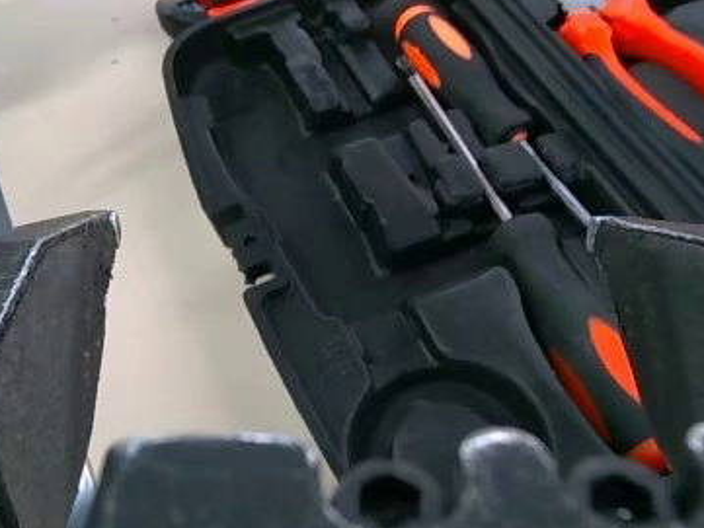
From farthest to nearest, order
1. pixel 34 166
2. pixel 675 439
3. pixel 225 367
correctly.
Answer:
1. pixel 34 166
2. pixel 225 367
3. pixel 675 439

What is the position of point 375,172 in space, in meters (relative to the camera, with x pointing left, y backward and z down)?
(-0.008, -0.282, -0.034)

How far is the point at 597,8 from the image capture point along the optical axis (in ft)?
1.078

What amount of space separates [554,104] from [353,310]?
4.42 inches

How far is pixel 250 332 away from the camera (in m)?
0.275

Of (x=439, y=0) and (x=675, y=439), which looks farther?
(x=439, y=0)

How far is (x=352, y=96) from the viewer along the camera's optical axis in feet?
1.063

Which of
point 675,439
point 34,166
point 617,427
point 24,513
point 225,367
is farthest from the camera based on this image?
point 34,166

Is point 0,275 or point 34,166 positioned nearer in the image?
point 0,275

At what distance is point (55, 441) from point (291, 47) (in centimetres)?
27.1

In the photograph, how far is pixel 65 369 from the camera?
0.076 m

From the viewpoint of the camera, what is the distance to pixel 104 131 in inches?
12.93

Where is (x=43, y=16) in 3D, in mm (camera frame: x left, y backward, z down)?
(155, -374, -125)

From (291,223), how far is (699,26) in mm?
186

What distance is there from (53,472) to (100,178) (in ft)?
0.848

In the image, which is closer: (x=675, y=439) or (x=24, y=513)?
(x=24, y=513)

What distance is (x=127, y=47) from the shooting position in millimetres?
359

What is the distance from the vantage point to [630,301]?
9.5 centimetres

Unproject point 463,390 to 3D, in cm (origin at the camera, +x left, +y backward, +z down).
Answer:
(-3.4, -24.2, 3.8)

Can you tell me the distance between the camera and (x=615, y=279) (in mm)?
99

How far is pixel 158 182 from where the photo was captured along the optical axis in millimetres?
312
